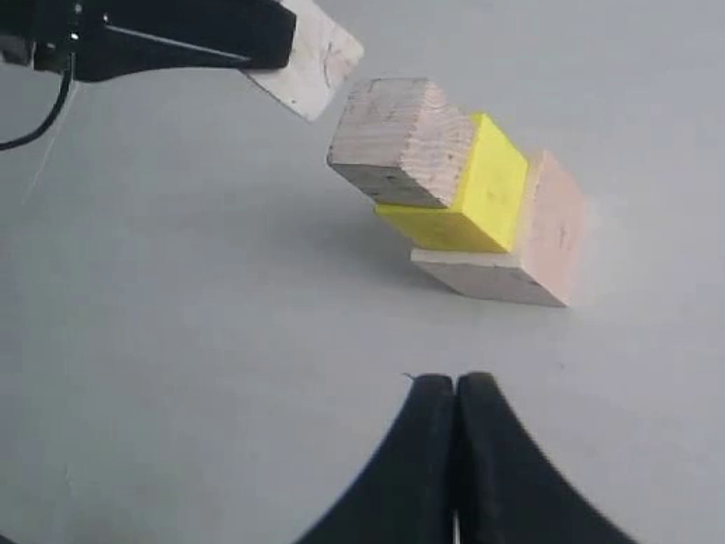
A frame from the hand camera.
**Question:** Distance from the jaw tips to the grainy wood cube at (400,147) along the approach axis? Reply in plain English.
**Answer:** In the pointing direction, the distance still to close between the jaws and the grainy wood cube at (400,147) is 218 mm.

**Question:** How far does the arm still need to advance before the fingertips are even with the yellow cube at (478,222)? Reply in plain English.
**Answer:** The forward distance from the fingertips along the gripper's axis to the yellow cube at (478,222) is 249 mm.

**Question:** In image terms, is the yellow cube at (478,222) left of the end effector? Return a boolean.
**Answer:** False

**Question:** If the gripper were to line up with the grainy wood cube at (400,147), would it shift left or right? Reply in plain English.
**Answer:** With respect to the fingers, the grainy wood cube at (400,147) is located on the left.

